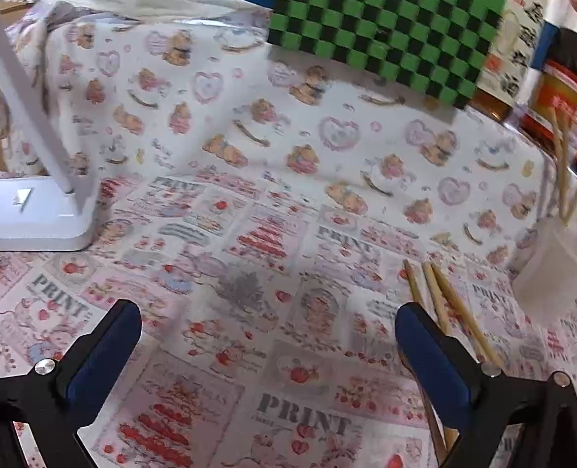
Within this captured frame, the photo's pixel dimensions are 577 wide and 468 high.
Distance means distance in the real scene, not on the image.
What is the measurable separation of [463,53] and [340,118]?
123 mm

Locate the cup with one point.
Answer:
[563, 261]

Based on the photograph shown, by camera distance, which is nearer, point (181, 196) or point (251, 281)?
point (251, 281)

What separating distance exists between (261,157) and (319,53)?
118 mm

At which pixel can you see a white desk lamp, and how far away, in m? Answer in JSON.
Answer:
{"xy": [26, 217], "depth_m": 0.167}

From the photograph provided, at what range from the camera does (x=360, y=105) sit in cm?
23.8

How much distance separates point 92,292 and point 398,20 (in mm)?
288

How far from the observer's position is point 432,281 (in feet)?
0.833

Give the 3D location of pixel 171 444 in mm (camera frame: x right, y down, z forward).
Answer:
(-54, 104, 113)

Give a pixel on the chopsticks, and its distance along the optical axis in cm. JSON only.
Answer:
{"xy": [440, 290], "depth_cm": 25.4}

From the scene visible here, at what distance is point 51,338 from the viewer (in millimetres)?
133

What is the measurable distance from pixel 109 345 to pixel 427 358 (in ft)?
0.328

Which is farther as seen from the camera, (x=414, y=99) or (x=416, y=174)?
(x=416, y=174)

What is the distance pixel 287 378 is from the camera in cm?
16.0

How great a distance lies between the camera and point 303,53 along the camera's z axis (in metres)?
0.219

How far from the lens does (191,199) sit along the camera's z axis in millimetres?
263

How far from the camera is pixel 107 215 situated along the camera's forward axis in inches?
9.03

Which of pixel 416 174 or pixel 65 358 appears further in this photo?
pixel 416 174

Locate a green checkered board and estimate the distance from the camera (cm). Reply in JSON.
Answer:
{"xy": [386, 0], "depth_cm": 16.2}

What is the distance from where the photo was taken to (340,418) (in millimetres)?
147

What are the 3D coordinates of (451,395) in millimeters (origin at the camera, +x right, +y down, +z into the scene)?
(47, 46, 68)
